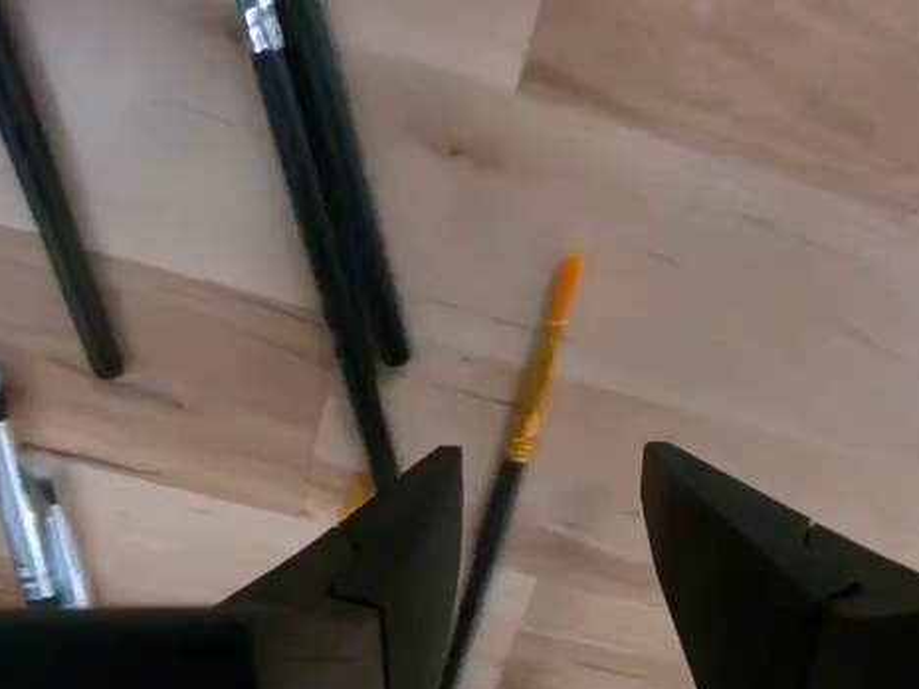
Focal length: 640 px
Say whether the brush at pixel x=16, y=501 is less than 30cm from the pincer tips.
yes
